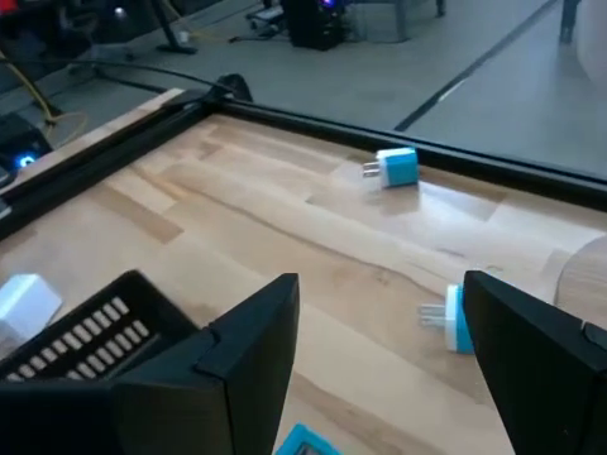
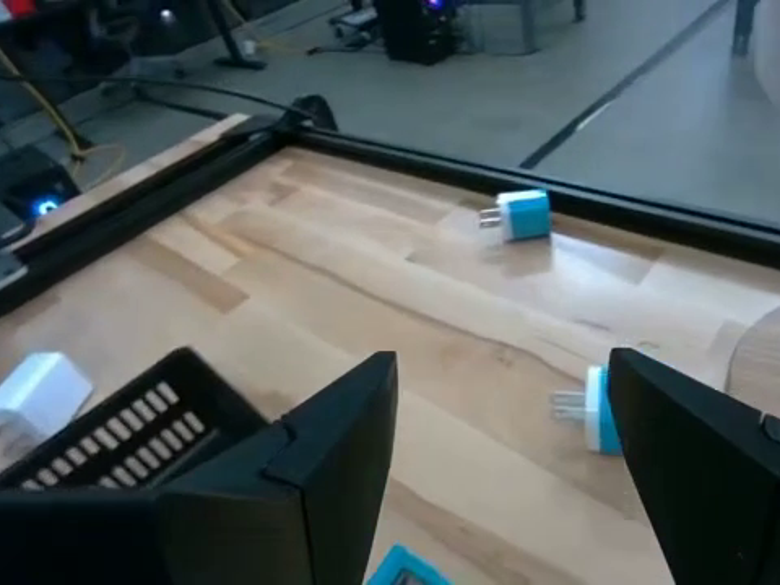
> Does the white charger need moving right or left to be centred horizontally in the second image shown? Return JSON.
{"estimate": "right"}
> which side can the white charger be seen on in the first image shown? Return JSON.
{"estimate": "left"}
